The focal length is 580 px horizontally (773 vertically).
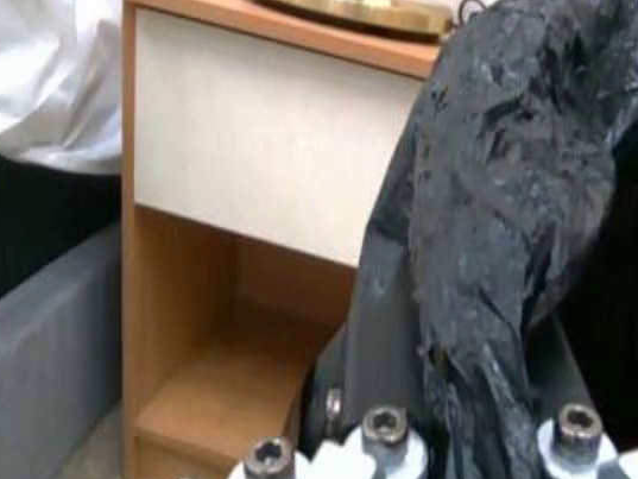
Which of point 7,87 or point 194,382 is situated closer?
point 7,87

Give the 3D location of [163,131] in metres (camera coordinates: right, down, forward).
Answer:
(-0.150, -0.079, 0.595)

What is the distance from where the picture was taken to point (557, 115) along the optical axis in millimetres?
124

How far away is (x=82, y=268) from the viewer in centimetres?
71.9

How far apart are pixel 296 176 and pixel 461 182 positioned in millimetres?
457

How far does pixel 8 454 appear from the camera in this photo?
24.22 inches

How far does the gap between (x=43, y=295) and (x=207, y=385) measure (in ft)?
0.711

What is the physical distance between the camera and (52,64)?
46.6 cm

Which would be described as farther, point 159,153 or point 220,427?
point 220,427

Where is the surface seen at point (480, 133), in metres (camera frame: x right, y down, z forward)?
(0.034, -0.017, 0.119)

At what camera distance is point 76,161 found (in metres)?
0.627

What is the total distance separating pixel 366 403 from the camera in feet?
0.315

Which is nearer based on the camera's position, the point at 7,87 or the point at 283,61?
the point at 7,87

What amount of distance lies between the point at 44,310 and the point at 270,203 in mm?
264

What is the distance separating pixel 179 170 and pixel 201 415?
9.98 inches

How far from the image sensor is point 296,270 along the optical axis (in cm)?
94.3

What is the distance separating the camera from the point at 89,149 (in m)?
0.642
